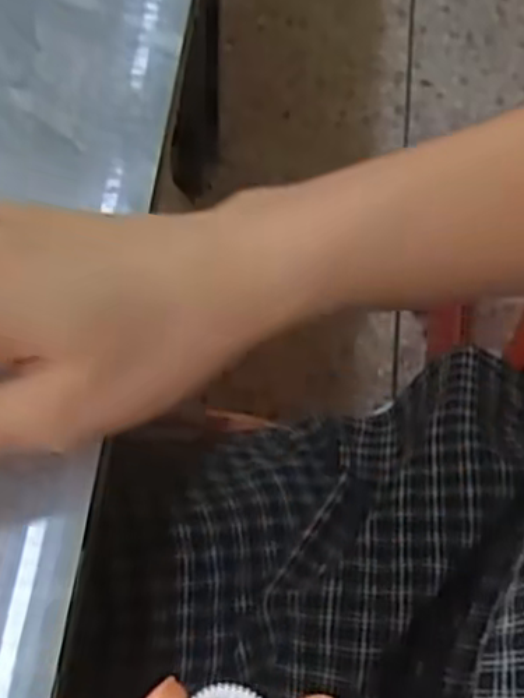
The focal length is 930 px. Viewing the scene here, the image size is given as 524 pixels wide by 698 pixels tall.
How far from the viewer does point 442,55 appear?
1403 mm

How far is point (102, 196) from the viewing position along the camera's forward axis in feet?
1.064

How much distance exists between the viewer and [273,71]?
1.331 m

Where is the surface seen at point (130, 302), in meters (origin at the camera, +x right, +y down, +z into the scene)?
(-0.034, -0.012, 0.241)

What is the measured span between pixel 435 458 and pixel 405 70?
1.111m

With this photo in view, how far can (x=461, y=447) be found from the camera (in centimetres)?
38.5

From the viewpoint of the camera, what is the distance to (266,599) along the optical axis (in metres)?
0.359

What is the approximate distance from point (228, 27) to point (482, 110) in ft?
1.311

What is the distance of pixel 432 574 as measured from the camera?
1.165ft

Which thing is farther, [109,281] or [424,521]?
[424,521]

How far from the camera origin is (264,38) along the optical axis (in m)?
1.377

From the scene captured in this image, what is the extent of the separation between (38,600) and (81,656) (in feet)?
0.272

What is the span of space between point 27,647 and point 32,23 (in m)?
0.232

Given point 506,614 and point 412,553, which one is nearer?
point 506,614

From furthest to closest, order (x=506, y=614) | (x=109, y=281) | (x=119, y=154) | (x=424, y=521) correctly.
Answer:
(x=424, y=521), (x=119, y=154), (x=506, y=614), (x=109, y=281)

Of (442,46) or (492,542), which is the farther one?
(442,46)

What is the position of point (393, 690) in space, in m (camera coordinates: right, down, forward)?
(0.051, 0.134, 0.376)

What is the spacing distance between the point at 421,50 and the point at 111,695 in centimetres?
124.9

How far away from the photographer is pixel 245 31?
1378 mm

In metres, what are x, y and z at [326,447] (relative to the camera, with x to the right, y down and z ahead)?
(0.030, 0.046, 0.440)

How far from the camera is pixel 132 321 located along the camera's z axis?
240 mm

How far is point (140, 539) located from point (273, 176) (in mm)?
979

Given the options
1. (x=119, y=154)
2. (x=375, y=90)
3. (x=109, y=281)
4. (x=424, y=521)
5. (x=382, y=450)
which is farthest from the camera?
(x=375, y=90)
